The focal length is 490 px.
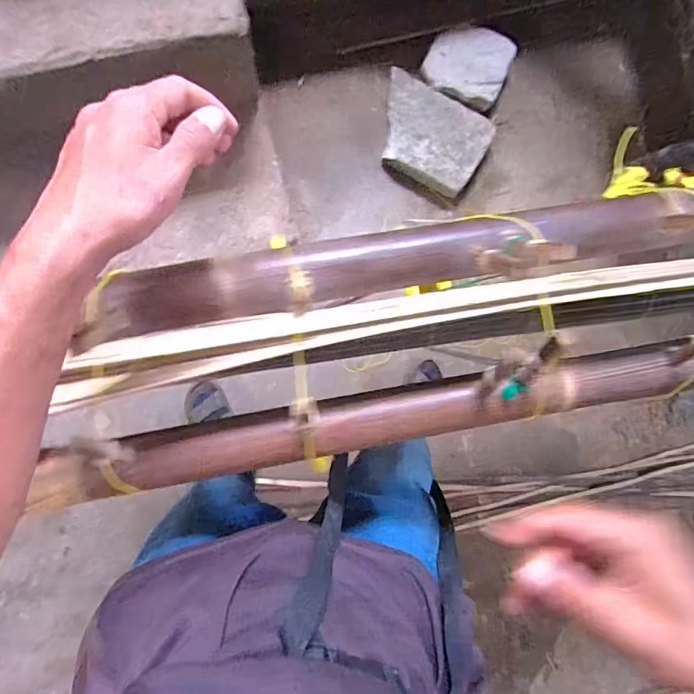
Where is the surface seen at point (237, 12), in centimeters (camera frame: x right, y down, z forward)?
(-17.0, -52.0, 75.9)

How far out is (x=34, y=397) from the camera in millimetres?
248

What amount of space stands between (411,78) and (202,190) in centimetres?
57.4

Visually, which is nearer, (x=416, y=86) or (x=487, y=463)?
(x=416, y=86)

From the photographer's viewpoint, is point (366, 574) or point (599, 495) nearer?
point (366, 574)

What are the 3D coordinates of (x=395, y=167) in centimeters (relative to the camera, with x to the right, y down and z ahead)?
(12.1, -45.1, 122.5)

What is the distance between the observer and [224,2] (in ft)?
2.40

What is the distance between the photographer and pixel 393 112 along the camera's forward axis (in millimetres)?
1185

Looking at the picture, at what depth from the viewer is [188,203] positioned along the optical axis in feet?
3.32

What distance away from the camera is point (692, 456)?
1.37 meters

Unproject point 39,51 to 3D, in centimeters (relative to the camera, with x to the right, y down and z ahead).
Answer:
(-45.8, -43.9, 72.6)

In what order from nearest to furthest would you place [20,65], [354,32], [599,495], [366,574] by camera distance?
[366,574]
[20,65]
[354,32]
[599,495]

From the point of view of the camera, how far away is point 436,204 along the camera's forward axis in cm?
121.2

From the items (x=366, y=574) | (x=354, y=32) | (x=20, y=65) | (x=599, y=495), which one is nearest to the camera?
(x=366, y=574)

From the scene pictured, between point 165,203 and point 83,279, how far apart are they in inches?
2.32

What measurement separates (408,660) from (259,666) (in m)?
0.12

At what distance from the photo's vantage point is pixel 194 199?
1.01m

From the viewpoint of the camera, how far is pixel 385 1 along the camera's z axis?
109.7 centimetres

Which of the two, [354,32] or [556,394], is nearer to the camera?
[556,394]

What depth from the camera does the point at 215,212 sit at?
1003mm

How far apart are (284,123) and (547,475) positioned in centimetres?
115.7

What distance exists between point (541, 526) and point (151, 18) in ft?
2.86

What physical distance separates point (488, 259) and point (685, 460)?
4.441 ft
